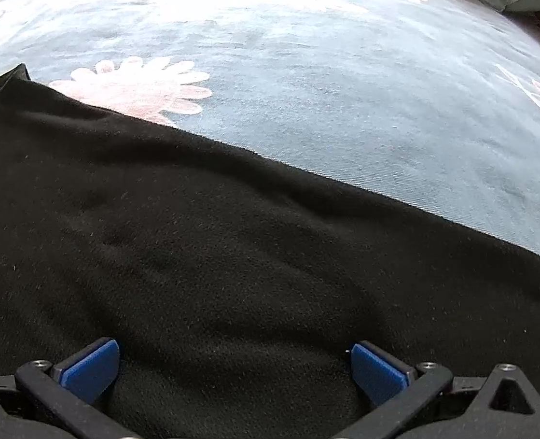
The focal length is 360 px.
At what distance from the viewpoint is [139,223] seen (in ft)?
0.47

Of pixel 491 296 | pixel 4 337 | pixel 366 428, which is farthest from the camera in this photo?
pixel 491 296

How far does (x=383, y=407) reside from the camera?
0.216 ft

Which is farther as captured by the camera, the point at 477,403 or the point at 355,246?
the point at 355,246

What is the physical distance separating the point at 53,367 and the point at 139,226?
0.239 ft

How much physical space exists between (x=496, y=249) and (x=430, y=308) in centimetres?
5.4

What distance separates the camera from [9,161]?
0.603ft

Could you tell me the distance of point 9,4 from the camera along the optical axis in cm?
44.9

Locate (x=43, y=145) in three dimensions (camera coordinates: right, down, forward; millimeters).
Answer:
(-141, -50, 191)

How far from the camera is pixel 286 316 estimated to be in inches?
4.92

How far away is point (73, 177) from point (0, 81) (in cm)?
16.6

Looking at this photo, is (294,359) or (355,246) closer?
(294,359)

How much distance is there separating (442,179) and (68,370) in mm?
209

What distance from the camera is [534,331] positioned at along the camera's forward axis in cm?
12.5

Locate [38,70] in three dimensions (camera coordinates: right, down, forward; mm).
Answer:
(-215, -149, 269)

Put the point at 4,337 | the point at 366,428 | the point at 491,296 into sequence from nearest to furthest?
the point at 366,428
the point at 4,337
the point at 491,296

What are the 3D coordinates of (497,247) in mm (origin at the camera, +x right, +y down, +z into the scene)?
(112, 10, 150)

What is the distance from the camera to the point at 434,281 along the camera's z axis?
0.14 meters

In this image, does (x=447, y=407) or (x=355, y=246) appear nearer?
(x=447, y=407)

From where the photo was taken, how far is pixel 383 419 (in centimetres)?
6.1

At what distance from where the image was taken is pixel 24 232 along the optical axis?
13.4 centimetres

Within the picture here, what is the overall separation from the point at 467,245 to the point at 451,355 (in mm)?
54
